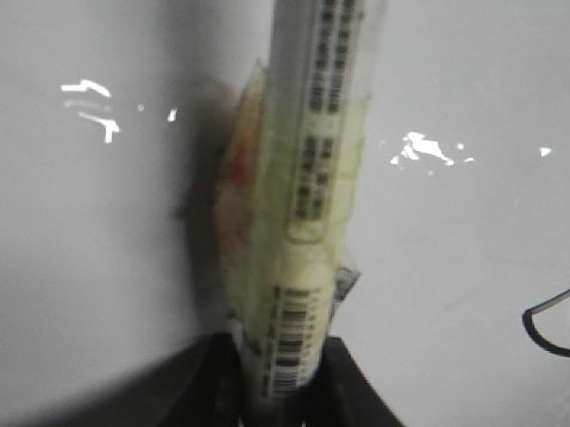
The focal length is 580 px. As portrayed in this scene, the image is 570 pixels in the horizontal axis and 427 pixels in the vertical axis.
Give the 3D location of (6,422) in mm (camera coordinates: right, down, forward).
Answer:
(-50, 38, 107)

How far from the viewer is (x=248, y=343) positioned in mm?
97

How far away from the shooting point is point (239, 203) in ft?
0.317

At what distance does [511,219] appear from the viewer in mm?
132

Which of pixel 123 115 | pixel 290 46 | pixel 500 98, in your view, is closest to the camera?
pixel 290 46

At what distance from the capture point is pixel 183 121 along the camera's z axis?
0.325ft

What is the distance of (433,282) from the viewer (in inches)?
5.15

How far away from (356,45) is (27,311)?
2.76 inches

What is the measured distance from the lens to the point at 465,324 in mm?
139

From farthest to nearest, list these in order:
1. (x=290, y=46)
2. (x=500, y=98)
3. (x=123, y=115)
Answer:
(x=500, y=98), (x=123, y=115), (x=290, y=46)

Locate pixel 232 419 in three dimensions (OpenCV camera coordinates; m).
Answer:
(-0.008, 0.030, 0.085)

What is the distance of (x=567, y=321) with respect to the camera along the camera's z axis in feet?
0.497

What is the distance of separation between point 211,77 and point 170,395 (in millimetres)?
63

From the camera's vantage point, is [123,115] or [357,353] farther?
[357,353]

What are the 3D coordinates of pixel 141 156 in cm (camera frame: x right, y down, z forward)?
(-2.4, -1.0, 9.8)

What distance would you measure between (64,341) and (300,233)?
5.1 centimetres

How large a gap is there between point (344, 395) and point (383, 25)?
63 mm

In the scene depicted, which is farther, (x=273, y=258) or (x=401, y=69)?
(x=401, y=69)

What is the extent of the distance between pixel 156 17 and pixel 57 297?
1.97 inches

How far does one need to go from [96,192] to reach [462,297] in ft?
0.277

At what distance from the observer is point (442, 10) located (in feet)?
0.351

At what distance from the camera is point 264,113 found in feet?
0.263

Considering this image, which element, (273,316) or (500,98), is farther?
(500,98)
